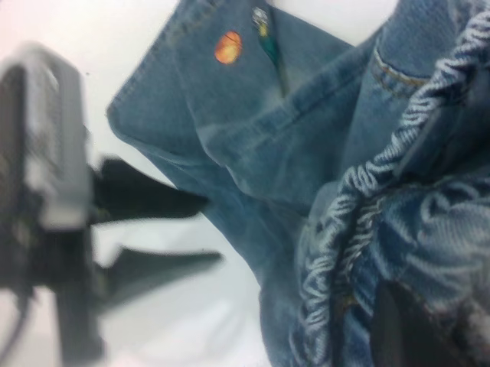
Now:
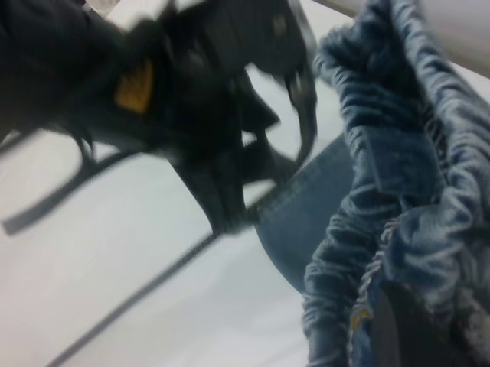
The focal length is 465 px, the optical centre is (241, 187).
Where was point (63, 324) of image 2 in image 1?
out of view
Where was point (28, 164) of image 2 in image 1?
out of view
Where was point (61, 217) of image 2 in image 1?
out of view
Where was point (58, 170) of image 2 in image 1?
out of view
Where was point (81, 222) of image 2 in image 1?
out of view
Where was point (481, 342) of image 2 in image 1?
on the gripper
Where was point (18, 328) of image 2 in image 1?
out of view
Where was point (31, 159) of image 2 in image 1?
out of view
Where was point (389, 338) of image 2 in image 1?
on the gripper
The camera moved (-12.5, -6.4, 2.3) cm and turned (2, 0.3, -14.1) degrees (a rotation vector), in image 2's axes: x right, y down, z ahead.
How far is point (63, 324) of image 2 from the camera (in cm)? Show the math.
In image 1: out of view, so can't triangulate
Depth by eye: about 54.3 cm
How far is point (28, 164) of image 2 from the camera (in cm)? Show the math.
In image 1: out of view, so can't triangulate
Depth by eye: about 72.8 cm
